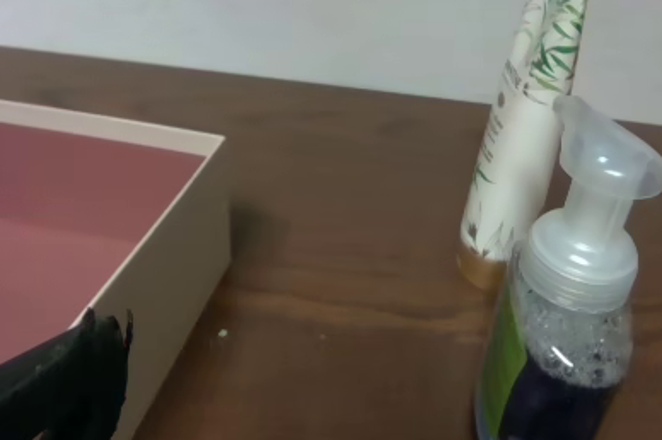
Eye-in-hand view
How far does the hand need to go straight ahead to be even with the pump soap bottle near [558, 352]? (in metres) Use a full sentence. Only counting the approach direction, the pump soap bottle near [558, 352] is forward of the fingertip plane by 0.075 m.
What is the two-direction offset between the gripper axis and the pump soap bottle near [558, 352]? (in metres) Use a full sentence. To center the pump soap bottle near [558, 352] on the tool axis, the gripper moves 0.056 m right and 0.068 m down.
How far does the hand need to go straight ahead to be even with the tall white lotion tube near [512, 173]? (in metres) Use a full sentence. Only counting the approach direction, the tall white lotion tube near [512, 173] is forward of the fingertip plane by 0.212 m.
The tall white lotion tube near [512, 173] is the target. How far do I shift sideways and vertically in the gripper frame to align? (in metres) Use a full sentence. The alignment correction needed for the tall white lotion tube near [512, 173] in the gripper's frame is 0.065 m right and 0.064 m down.
